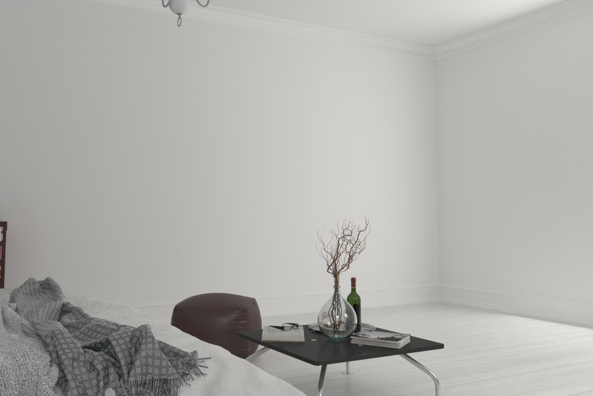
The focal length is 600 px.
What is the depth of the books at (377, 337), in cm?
313.1
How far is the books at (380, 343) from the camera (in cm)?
313.7
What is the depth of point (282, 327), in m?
3.311
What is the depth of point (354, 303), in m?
3.451
